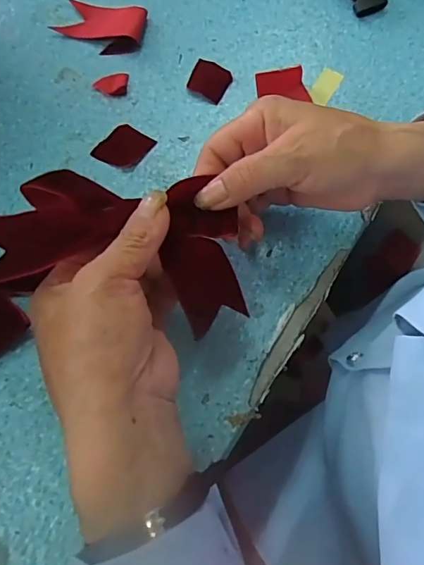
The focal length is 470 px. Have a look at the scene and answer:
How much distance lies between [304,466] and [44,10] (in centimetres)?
43.3

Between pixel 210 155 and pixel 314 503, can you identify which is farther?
pixel 314 503

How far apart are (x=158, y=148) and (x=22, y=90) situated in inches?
4.84

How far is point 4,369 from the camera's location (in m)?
0.30

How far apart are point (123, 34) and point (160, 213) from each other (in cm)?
21.9

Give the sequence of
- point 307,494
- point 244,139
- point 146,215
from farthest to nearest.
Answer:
point 307,494
point 244,139
point 146,215

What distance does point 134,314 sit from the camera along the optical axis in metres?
0.21

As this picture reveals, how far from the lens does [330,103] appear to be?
0.35 metres

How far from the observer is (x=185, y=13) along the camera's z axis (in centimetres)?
38.1

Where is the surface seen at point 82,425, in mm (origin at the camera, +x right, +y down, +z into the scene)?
(-51, 56, 199)

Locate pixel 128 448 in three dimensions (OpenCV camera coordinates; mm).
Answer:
(-33, 67, 204)

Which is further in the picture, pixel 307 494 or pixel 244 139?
pixel 307 494

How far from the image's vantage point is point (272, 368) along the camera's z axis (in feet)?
0.96

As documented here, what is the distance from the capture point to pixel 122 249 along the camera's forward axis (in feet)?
0.74

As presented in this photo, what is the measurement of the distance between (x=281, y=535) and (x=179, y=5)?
0.44 metres

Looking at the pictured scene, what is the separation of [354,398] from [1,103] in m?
0.34

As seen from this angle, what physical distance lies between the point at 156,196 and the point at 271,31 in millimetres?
222

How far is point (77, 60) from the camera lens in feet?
1.22

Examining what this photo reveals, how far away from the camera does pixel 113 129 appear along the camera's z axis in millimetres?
348

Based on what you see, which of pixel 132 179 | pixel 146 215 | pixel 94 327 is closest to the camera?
pixel 94 327

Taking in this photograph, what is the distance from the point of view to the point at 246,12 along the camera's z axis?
1.240 feet

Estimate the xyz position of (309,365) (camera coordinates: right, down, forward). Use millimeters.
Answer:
(91, 75, 439)
